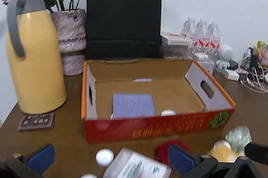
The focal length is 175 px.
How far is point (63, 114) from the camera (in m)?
0.422
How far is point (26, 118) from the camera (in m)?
0.404
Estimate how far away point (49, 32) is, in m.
0.363
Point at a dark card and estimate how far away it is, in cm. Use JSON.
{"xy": [36, 121], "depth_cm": 39.1}
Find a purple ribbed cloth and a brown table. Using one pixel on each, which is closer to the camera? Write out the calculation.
Purple ribbed cloth: at (132, 104), depth ≈ 41.8 cm
Brown table: at (69, 141), depth ≈ 34.4 cm
Compare the depths: 34.4 < 41.8
Closer: brown table
